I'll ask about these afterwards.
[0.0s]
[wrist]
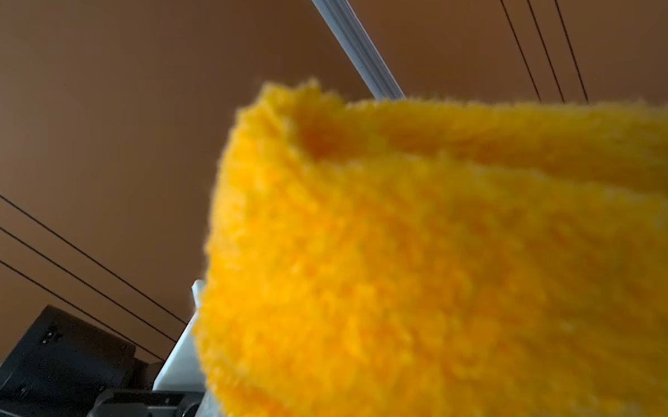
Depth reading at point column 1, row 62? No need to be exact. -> About 58cm
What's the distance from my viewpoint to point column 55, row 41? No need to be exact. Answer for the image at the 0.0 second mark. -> About 60cm
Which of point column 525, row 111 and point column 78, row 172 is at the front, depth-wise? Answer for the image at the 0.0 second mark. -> Point column 525, row 111
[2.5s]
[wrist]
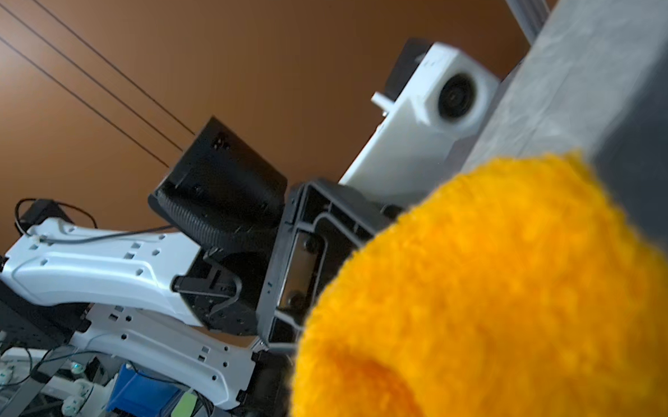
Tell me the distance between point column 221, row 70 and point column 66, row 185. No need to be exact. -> About 32cm
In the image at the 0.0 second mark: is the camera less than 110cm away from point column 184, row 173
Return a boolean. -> True
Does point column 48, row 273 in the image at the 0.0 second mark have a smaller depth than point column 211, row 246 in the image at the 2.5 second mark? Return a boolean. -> False
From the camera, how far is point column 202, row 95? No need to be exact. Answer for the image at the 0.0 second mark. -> About 70cm
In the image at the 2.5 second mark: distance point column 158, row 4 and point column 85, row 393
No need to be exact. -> About 124cm
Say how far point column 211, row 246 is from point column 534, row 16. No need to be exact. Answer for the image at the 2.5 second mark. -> About 82cm
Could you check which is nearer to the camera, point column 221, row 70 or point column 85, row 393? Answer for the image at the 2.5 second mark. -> Point column 221, row 70
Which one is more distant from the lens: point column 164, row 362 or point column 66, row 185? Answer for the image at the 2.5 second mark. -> Point column 66, row 185
